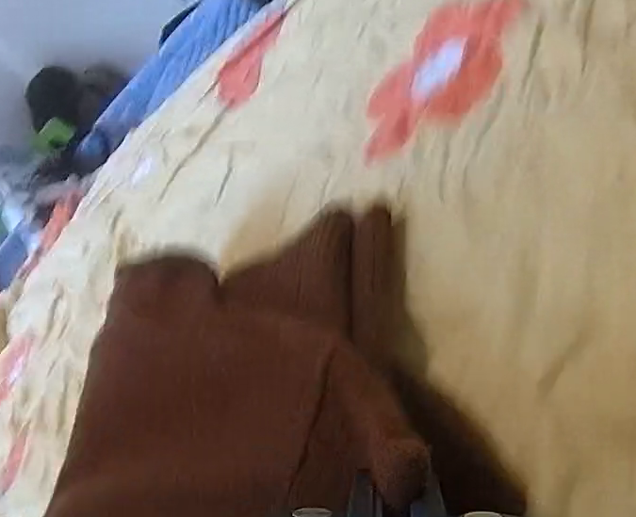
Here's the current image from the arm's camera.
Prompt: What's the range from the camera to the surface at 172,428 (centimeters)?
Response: About 22.1 centimeters

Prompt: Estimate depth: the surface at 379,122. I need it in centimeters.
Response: About 31.8 centimeters

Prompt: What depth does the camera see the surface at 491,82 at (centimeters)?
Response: About 25.9 centimeters

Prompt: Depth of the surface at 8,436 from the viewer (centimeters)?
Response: About 55.9 centimeters

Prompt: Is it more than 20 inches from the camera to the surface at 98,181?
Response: Yes

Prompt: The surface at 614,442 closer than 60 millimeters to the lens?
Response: No

